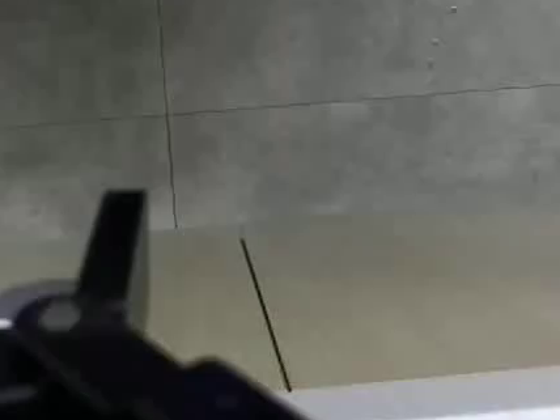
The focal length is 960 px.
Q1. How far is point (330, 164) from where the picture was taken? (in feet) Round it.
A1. 4 ft

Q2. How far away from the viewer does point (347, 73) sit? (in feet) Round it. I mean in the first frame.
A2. 4 ft

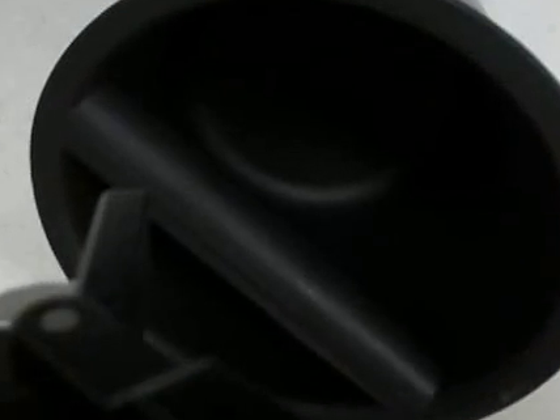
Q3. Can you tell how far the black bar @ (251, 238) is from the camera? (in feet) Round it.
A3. 1 ft

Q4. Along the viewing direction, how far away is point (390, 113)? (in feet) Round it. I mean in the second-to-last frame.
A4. 4 ft

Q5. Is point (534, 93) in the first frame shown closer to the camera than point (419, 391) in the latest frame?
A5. no

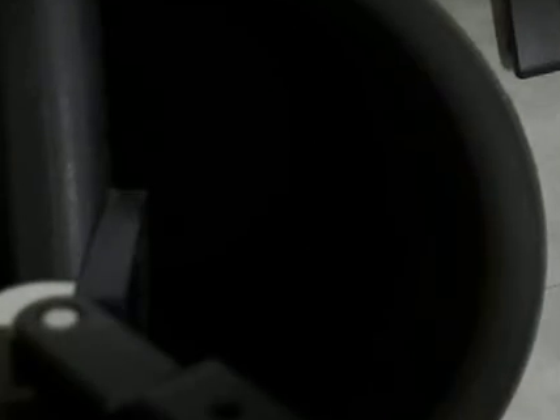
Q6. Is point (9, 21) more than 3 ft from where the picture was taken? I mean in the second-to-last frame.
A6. no

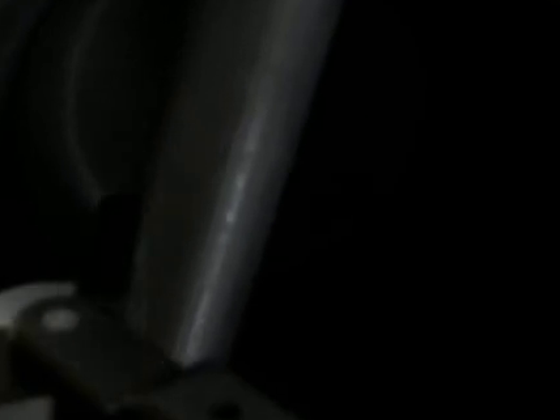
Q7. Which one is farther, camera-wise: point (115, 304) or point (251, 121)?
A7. point (251, 121)

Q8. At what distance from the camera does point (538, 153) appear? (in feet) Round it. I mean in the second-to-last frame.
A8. 5 ft

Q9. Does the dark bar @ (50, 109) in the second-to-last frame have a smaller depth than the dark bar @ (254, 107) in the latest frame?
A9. no

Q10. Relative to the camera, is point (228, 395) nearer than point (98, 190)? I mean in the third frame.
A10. yes

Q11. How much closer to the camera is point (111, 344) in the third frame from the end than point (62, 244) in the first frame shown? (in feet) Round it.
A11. 3 ft

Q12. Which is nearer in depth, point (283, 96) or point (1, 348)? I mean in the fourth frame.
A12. point (1, 348)

